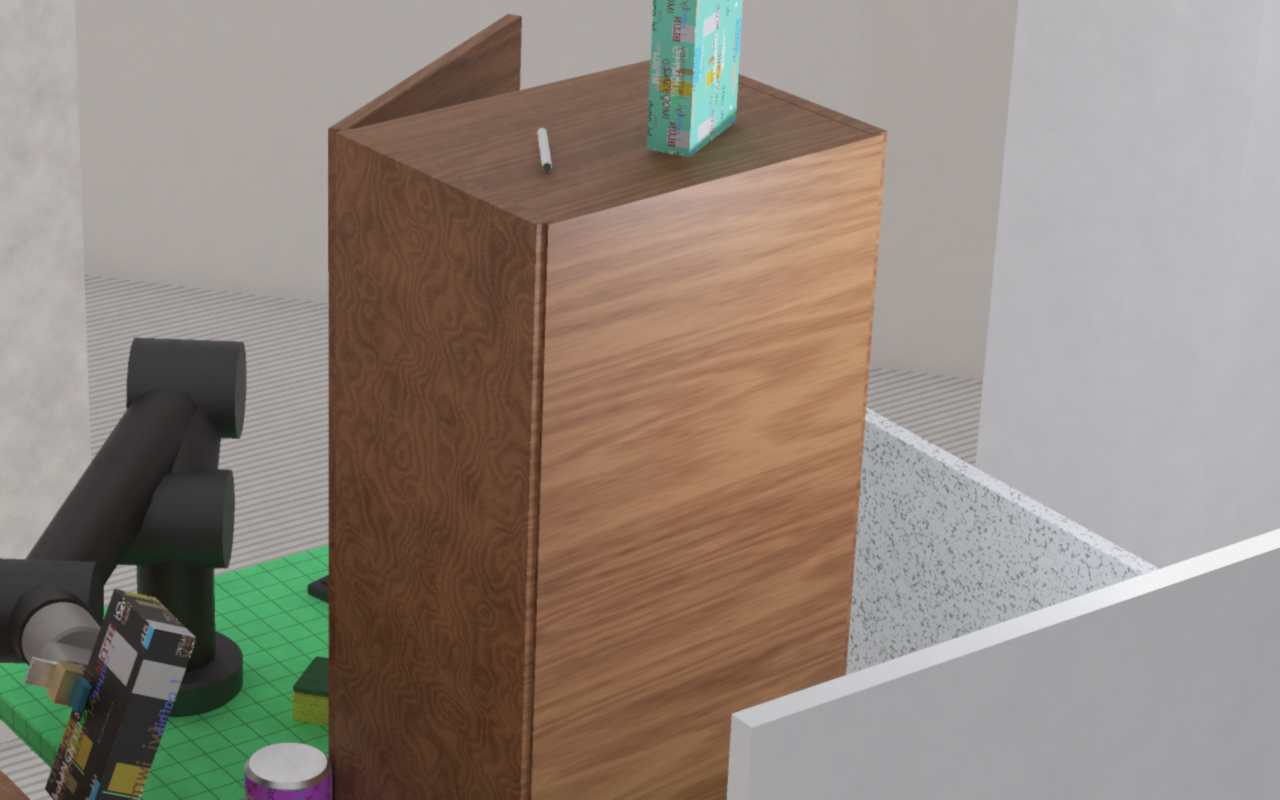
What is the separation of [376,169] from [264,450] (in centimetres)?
318.6

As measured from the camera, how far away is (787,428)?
8.272 feet

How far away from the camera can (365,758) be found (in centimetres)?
262.4

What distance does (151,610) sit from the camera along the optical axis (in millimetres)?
2548

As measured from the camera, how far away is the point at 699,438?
8.052ft

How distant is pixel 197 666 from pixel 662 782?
583 mm

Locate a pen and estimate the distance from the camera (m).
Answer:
(544, 150), 2.391 m

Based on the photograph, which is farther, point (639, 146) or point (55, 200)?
point (55, 200)

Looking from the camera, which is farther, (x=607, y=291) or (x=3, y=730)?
(x=3, y=730)

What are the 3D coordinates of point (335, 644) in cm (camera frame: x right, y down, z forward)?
(-25.7, 20.6, 262.7)

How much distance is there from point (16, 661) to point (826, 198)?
86.0 cm

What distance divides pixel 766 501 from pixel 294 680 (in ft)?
2.197

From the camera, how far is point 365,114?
8.115 feet

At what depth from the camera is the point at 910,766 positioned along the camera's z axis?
2025mm

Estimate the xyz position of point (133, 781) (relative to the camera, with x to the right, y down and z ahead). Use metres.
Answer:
(-0.410, 0.309, 2.522)

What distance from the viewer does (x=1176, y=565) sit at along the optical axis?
7.043 feet

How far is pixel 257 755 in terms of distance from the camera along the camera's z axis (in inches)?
104.87

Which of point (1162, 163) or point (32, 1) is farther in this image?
point (32, 1)
